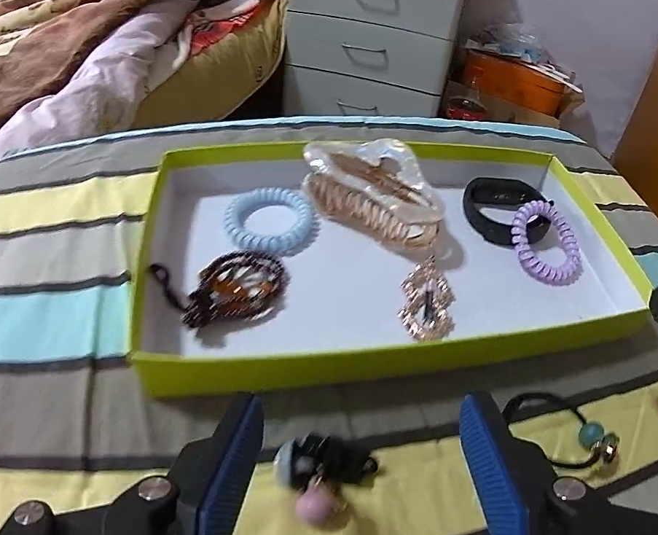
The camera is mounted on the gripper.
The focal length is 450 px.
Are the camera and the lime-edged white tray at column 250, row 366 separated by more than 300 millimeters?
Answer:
No
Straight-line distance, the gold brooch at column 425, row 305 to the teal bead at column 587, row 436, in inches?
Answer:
It's about 4.2 inches.
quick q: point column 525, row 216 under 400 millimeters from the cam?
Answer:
Yes
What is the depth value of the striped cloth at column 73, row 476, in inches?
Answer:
6.0 inches from the camera.
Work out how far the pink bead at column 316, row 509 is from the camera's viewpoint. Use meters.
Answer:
Looks like 0.149 meters.
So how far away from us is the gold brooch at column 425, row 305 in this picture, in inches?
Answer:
8.7 inches.
